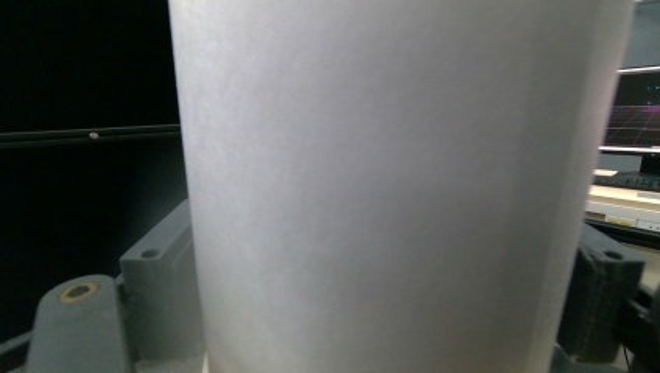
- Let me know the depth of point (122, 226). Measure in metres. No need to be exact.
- 1.08 metres
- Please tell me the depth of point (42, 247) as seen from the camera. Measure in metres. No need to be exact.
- 0.95 metres
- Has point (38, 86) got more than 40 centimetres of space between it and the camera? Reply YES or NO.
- YES
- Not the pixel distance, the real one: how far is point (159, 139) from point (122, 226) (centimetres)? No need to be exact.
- 30 centimetres
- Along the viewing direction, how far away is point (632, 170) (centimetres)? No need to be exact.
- 151 centimetres
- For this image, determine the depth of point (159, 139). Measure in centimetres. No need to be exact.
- 112 centimetres
